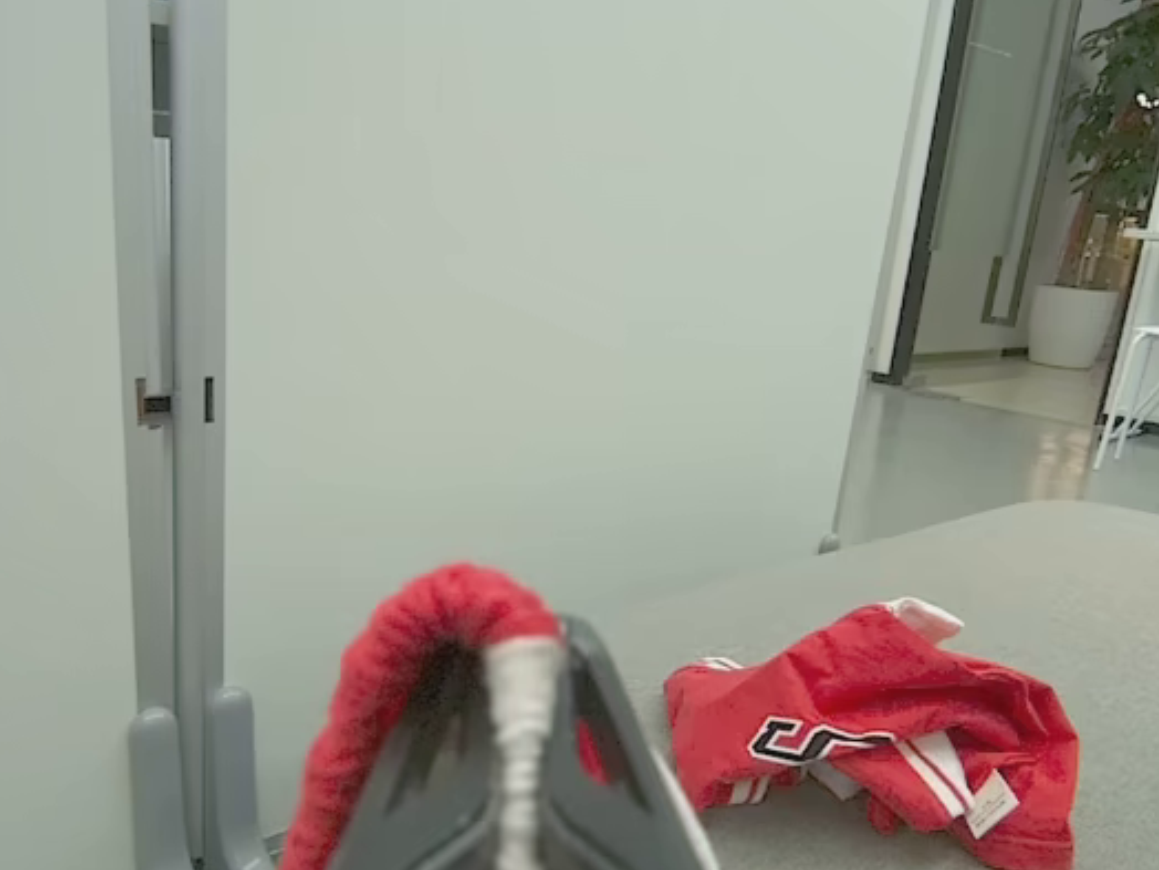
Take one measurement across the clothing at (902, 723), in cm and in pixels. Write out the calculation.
Real size ≈ 20.3 cm
Opposite edges: (671, 676), (1078, 760)
Apparent size = √((1078 − 671)² + (760 − 676)²) = 416 px
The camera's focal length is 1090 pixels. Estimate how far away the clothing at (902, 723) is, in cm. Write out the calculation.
Distance = focal length × real size / apparent size = 1090 × 20.3 / 416 = 53.2 cm
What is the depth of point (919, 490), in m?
3.192
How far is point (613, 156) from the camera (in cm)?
102.9
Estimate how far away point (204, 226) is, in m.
0.780
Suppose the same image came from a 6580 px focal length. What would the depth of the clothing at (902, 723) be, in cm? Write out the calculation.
Distance = focal length × real size / apparent size = 6580 × 20.3 / 416 = 321.1 cm
